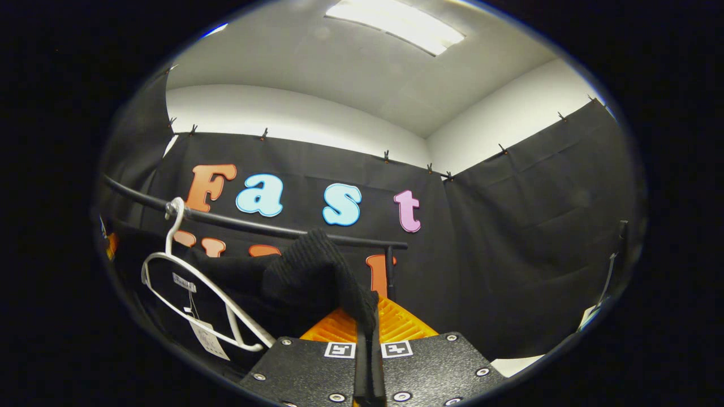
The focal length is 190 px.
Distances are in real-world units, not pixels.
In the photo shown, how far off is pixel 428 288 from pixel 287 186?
3.354 ft

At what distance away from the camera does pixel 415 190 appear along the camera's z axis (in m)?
1.195

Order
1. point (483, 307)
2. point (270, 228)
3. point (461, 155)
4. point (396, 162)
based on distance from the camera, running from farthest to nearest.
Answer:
point (461, 155) → point (396, 162) → point (483, 307) → point (270, 228)

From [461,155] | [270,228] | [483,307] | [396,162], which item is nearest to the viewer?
[270,228]

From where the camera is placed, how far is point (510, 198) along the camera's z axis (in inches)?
34.55

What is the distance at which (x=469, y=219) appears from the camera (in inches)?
43.53

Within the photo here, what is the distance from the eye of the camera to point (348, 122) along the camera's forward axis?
1.776m

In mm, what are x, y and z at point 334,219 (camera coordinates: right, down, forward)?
(-146, 64, 898)

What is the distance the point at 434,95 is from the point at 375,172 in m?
1.603

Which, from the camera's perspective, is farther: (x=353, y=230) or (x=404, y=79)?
(x=404, y=79)

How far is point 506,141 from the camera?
1.272 meters

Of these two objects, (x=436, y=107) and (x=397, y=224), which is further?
(x=436, y=107)

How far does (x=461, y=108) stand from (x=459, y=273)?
7.288 feet

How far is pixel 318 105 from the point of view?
5.602ft

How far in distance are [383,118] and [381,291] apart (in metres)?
2.216

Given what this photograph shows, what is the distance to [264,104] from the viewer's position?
1.435 m

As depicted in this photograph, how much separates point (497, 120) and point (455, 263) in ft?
5.897

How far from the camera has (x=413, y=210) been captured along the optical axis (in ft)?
3.669

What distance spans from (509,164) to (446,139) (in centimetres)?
126.7

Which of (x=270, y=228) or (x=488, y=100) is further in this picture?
(x=488, y=100)

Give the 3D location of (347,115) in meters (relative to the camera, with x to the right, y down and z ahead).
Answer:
(-0.178, -1.203, 1.825)

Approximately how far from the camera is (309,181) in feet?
3.080

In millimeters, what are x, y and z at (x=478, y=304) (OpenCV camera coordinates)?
(731, 696, 818)
